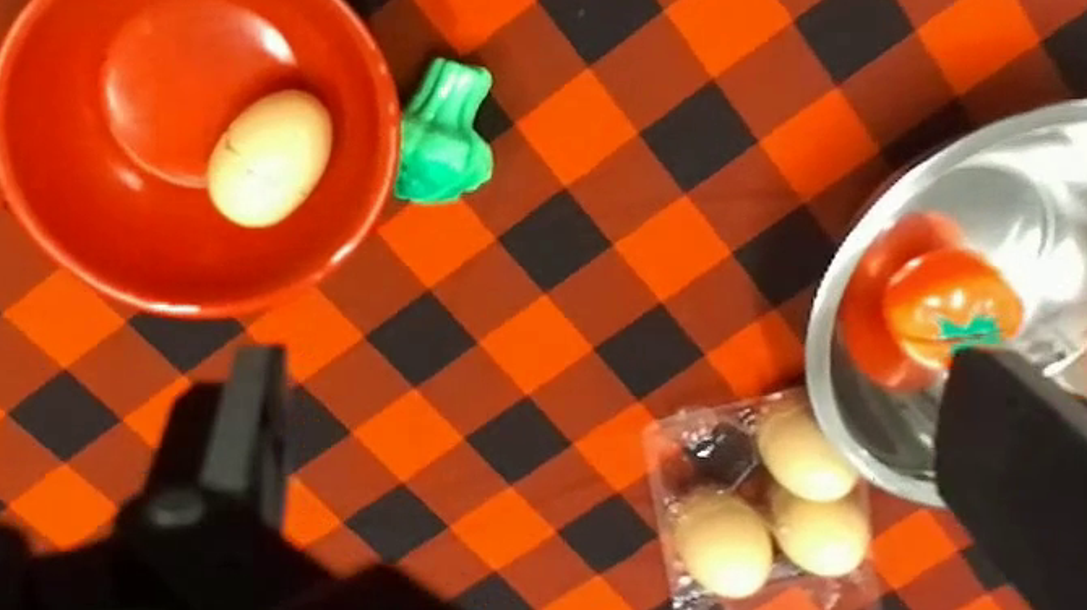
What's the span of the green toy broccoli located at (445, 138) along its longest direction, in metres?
approximately 0.061 m
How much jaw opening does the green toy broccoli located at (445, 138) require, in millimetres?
approximately 34 mm
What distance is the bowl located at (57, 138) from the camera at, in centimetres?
approximately 50.9 cm
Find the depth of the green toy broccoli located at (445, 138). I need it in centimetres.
approximately 48.7 cm
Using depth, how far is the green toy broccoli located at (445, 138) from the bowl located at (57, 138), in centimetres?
approximately 16.6 cm
